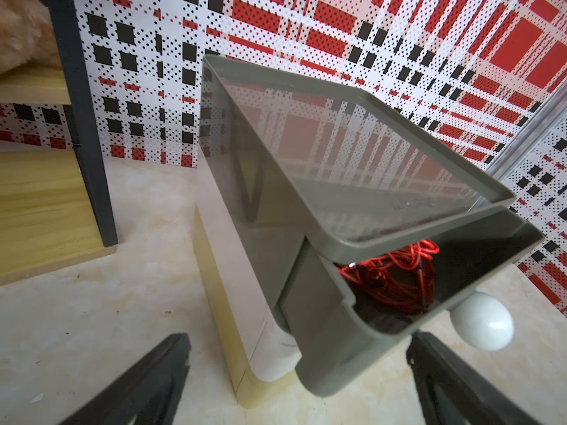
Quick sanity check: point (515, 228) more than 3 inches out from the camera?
Yes.

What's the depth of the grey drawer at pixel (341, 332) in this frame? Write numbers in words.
Three inches.

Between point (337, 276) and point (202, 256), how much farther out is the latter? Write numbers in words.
Eight inches.

